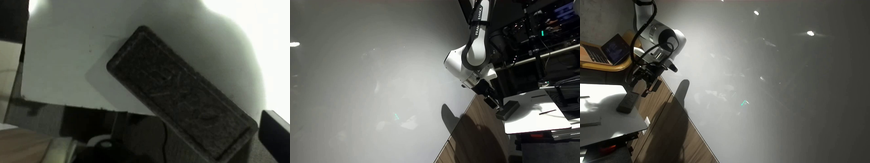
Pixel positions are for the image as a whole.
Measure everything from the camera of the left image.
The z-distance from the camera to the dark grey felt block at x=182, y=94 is 186 mm.
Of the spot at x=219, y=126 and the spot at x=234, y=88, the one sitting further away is the spot at x=234, y=88.
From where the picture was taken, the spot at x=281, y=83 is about 205 mm away.
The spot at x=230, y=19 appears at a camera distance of 216 mm.
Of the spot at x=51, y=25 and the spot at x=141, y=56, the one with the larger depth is the spot at x=51, y=25.
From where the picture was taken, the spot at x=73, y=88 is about 235 mm away.
